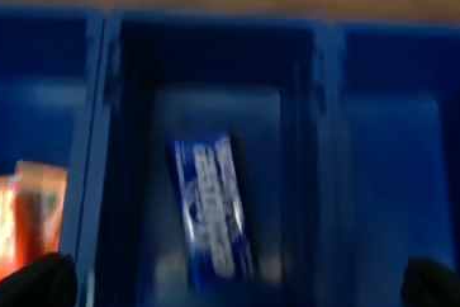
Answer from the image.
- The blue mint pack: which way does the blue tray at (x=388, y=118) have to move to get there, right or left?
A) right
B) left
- B) left
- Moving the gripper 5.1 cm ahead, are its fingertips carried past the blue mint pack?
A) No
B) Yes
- A) No
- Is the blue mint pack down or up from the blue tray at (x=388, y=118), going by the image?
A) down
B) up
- A) down
